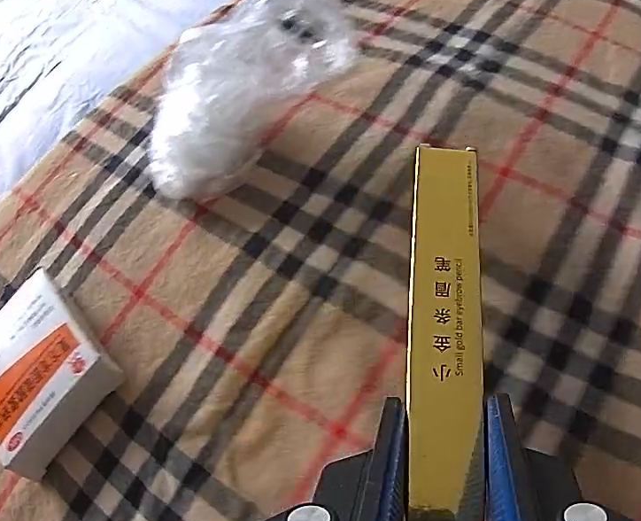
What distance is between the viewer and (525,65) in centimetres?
20.6

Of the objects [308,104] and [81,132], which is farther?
[81,132]

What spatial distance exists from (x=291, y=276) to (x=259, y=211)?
3.0 centimetres

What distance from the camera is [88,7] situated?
2.592 ft

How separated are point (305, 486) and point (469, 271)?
73 millimetres

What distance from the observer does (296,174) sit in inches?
7.68

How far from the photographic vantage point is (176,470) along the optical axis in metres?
0.148

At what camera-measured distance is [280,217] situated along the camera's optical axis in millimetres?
187

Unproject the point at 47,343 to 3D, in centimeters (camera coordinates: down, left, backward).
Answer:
(2.5, 9.0, -15.9)

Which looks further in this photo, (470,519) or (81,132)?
(81,132)

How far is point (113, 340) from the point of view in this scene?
175 mm

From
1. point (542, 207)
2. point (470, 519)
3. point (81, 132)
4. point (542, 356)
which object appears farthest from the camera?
point (81, 132)

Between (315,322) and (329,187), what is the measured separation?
5.1 cm

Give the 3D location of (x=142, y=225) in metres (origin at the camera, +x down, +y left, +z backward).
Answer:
(-0.013, 0.067, -0.198)

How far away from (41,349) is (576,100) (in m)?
0.215

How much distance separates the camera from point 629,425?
0.129 meters

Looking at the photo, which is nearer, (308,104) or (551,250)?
(551,250)

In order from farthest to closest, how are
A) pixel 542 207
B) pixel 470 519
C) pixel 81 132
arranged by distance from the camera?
1. pixel 81 132
2. pixel 542 207
3. pixel 470 519

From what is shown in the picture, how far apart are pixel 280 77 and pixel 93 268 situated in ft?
0.320

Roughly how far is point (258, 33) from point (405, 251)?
0.086 meters

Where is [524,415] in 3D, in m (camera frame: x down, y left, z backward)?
(0.043, -0.055, -0.137)

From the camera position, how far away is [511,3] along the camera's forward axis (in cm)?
23.2

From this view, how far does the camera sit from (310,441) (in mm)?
145
